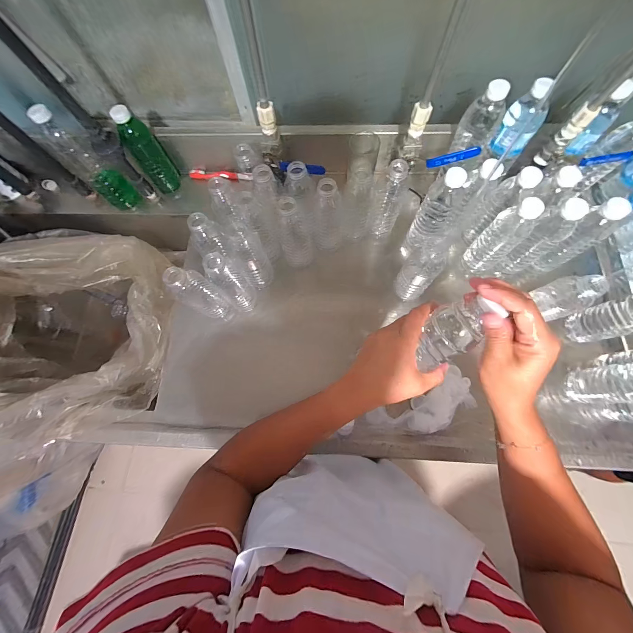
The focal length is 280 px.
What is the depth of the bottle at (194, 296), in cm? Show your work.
Opposite edges: (166, 269), (231, 318)
Actual size ~ 14.4 cm
Size in the image = sqrt((231 - 166)**2 + (318 - 269)**2) = 81 px
Distance = focal length * actual size / size in the image = 280 * 14.4 / 81 = 49.8 cm
